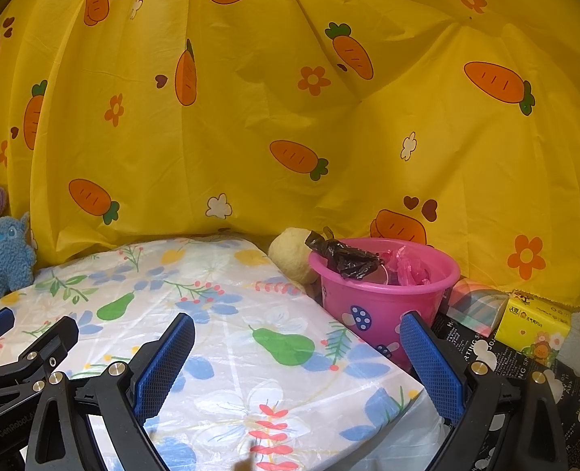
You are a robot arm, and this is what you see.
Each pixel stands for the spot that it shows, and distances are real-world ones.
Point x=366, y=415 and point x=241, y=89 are 70 centimetres apart.
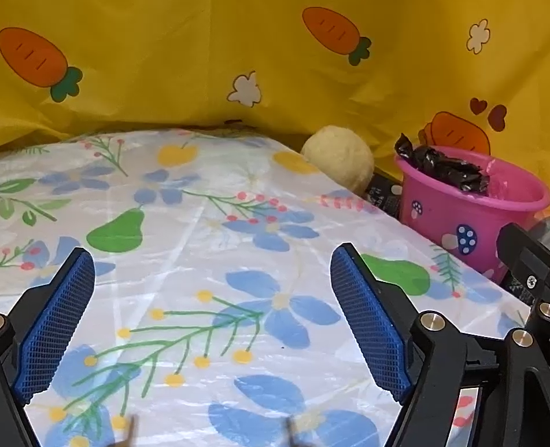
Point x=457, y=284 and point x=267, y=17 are 51 centimetres apart.
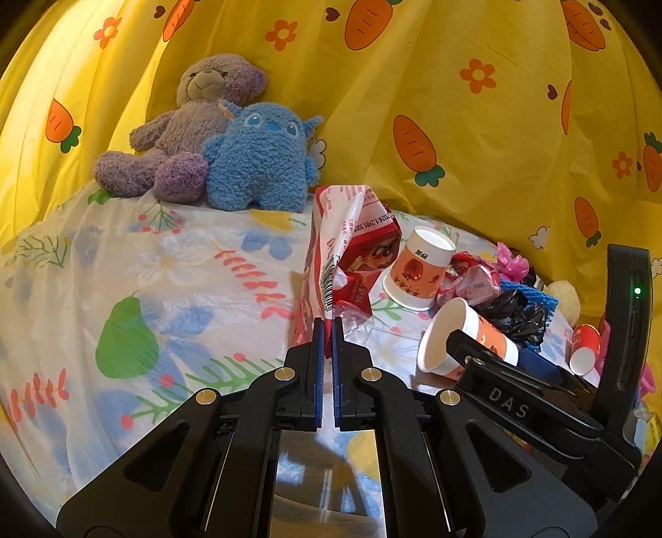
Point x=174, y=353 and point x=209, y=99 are 47 centimetres apart.
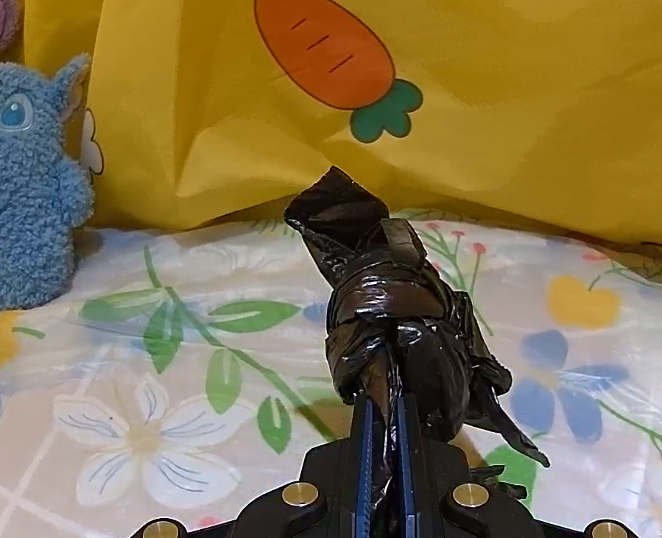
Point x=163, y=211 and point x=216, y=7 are 16 centimetres apart.
